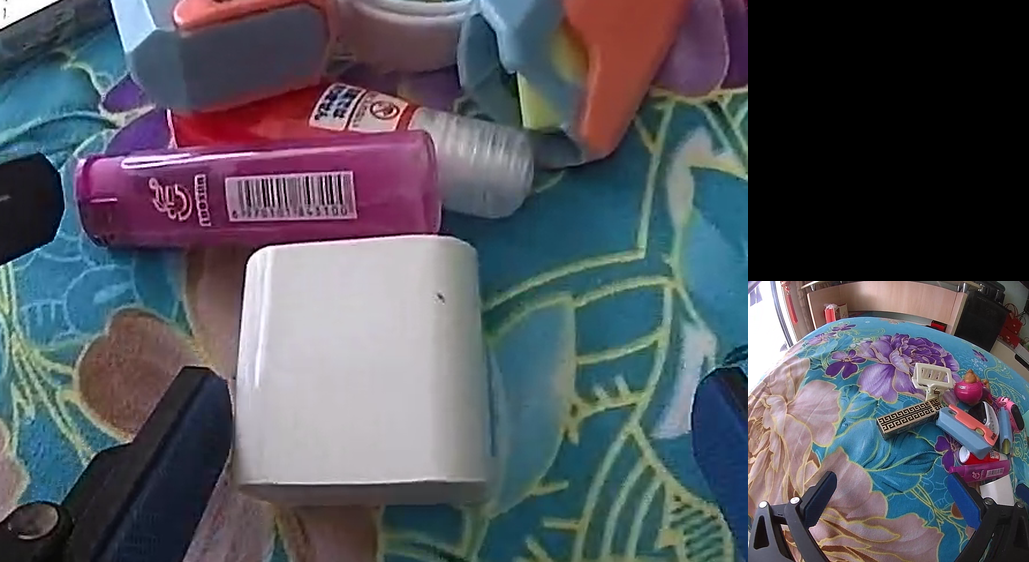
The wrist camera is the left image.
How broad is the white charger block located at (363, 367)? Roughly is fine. approx. 41 mm
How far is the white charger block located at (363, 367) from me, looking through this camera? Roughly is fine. approx. 107 mm
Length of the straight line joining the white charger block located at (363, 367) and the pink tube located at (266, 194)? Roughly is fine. approx. 39 mm
